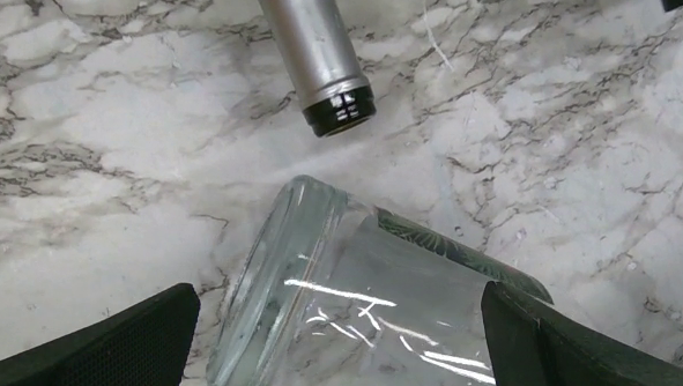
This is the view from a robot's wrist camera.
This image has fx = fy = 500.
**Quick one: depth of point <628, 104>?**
It's 28.7 centimeters away.

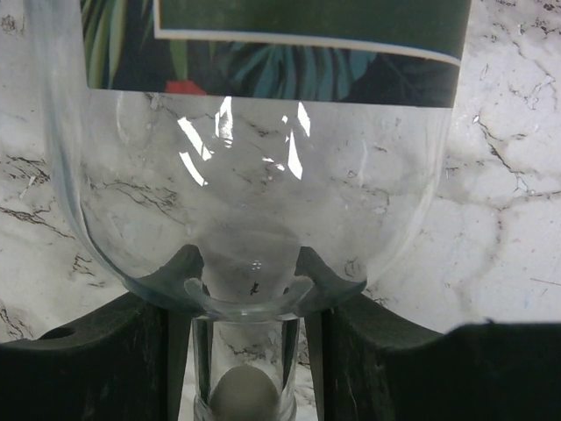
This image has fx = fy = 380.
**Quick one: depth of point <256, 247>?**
It's 14.2 centimeters away.

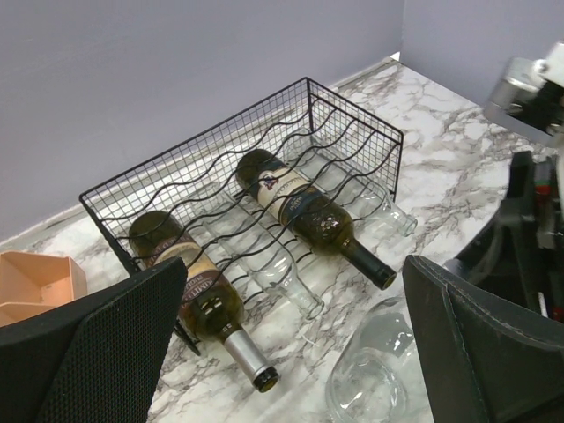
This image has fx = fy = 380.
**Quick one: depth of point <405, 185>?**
It's 63.2 centimeters away.

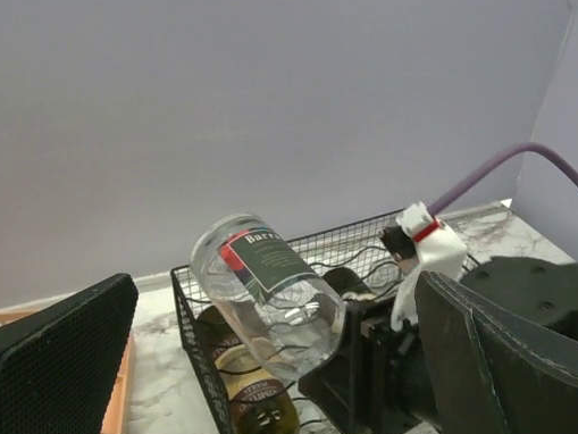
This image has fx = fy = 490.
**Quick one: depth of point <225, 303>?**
It's 44.7 centimeters away.

